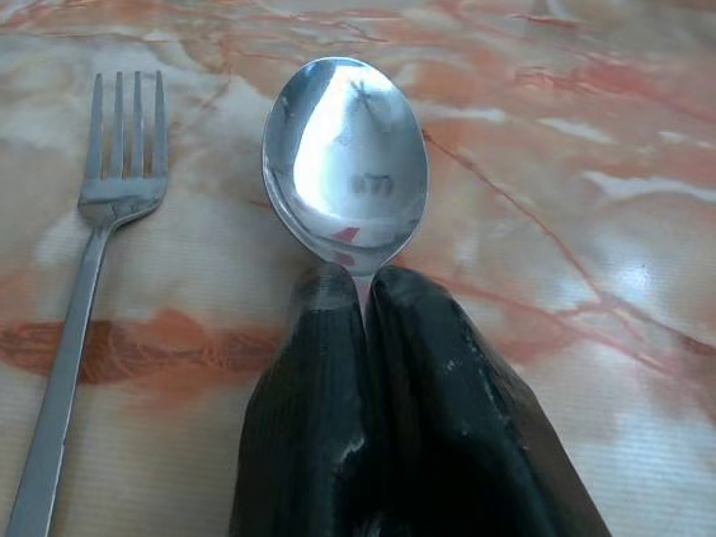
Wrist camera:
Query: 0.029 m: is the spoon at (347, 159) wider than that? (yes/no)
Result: Yes
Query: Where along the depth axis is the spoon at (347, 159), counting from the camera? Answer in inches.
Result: Looks like 5 in.
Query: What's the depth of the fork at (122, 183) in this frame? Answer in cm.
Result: Close to 14 cm.
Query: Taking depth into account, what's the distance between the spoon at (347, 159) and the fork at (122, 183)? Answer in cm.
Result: Roughly 6 cm.
